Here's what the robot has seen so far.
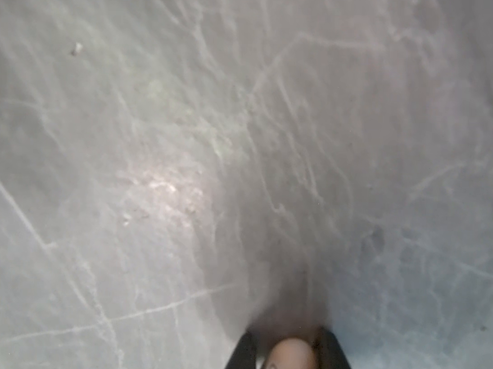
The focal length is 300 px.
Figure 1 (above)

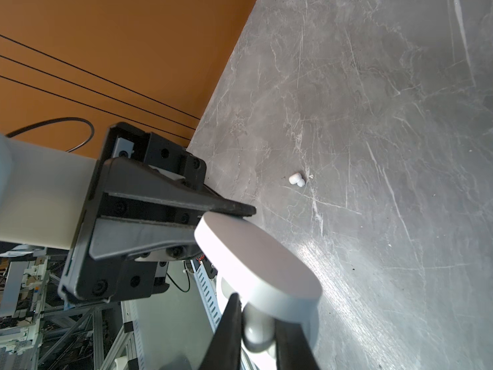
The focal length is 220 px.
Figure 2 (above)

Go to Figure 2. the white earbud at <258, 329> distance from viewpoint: 76 millimeters
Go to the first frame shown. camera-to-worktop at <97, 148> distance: 79 millimeters
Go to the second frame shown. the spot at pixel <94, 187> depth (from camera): 135 millimeters
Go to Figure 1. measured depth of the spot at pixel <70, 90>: 75 millimeters
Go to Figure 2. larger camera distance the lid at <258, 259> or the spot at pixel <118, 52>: The spot at pixel <118, 52>
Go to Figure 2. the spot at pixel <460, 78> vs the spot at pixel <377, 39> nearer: The spot at pixel <460, 78>
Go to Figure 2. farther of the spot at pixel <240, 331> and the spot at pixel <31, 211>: The spot at pixel <31, 211>
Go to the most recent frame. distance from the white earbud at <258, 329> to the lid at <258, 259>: 21 millimeters
